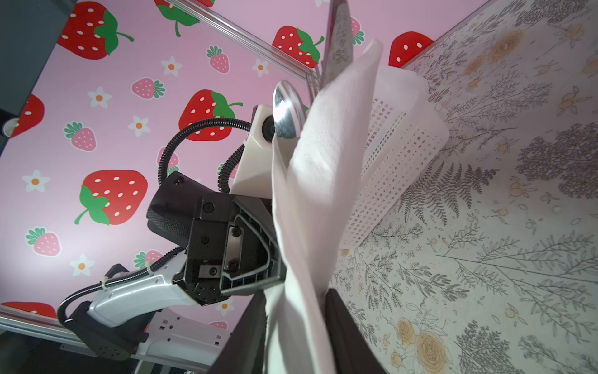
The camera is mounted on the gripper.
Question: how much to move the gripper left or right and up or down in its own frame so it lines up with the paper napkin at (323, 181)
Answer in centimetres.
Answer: right: 1.3 centimeters, up: 4.7 centimeters

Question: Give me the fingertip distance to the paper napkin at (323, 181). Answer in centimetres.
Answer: 5.3 centimeters

